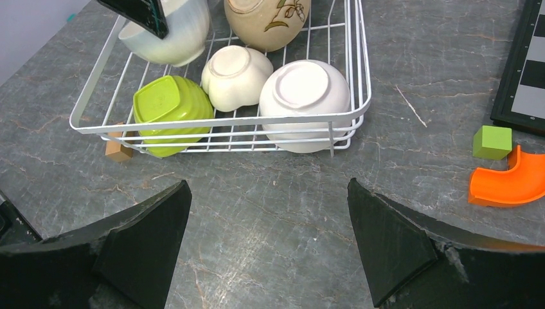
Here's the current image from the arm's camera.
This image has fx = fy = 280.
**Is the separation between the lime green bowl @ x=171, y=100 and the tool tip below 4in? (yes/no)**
No

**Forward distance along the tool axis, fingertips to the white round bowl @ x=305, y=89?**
5.9in

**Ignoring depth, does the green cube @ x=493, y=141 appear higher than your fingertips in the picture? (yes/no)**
Yes

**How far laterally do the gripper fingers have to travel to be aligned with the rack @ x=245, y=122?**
0.8in to the left

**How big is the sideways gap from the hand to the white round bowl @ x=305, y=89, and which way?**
1.4in to the right

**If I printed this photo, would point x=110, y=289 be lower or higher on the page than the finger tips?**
Lower

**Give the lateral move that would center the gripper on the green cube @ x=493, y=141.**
8.6in to the right

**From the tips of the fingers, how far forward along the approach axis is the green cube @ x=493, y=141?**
3.9in

